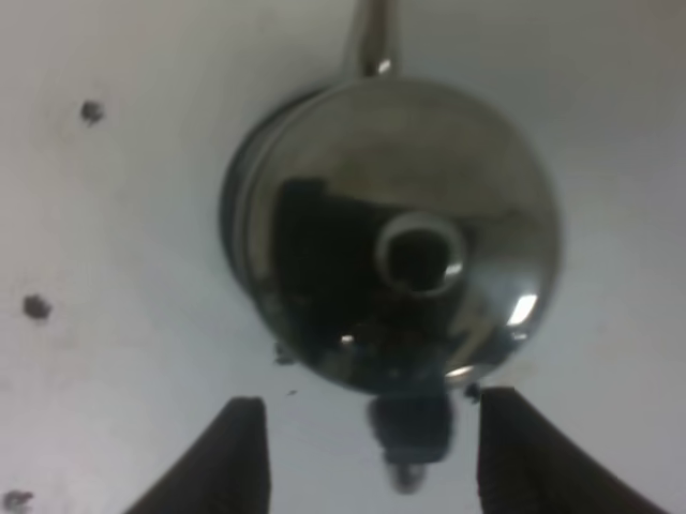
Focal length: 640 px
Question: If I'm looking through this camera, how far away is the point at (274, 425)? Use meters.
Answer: approx. 0.255 m

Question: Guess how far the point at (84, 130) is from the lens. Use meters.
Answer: approx. 0.240 m

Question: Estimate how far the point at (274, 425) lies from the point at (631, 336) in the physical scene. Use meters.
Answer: approx. 0.150 m

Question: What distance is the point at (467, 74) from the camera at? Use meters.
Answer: approx. 0.254 m

